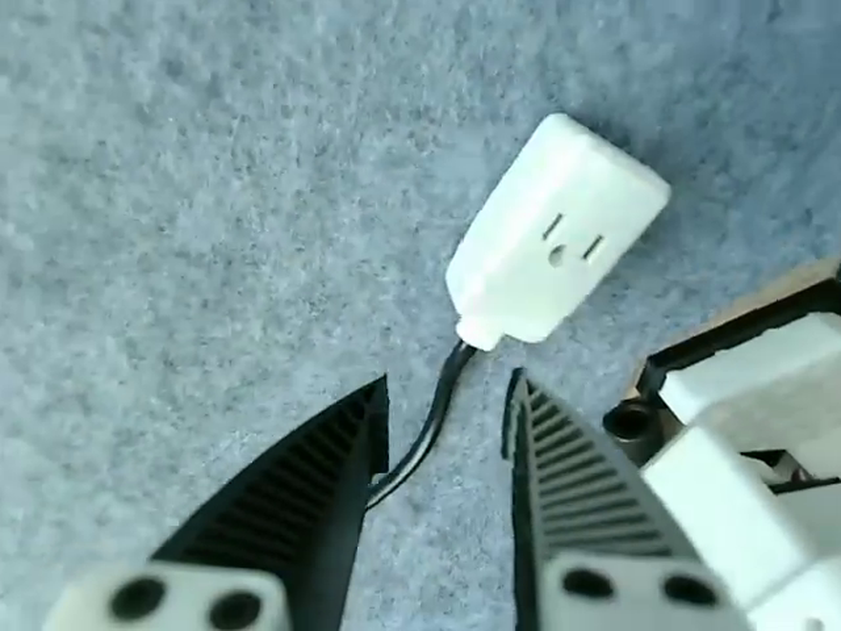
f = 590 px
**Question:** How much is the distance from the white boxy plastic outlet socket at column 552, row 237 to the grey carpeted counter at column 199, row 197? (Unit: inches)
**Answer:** 3.1

